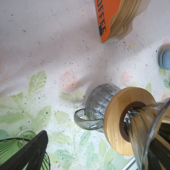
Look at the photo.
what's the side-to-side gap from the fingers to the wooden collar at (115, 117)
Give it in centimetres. right 3.0 centimetres
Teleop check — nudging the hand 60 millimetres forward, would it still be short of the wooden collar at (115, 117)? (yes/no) no
